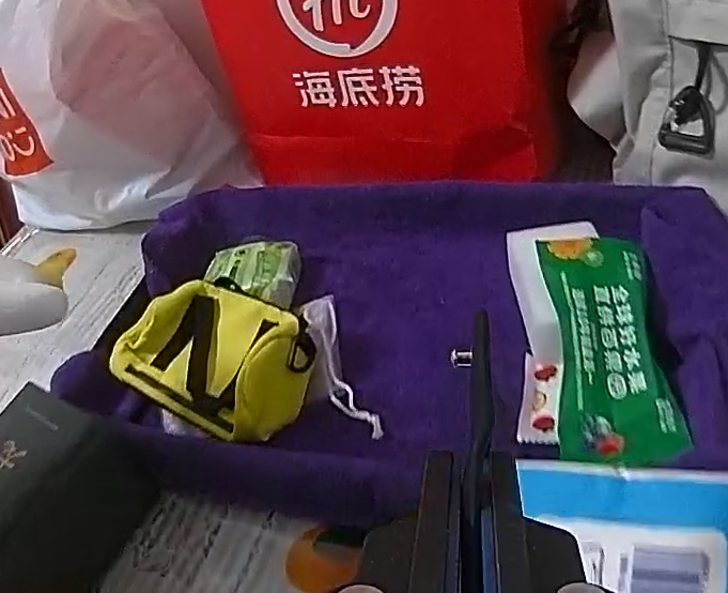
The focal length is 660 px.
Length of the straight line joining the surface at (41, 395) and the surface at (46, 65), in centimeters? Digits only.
23.5
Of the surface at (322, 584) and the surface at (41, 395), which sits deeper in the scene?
surface at (41, 395)
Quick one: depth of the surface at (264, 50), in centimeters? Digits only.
42.8
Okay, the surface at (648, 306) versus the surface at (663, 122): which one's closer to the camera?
surface at (648, 306)
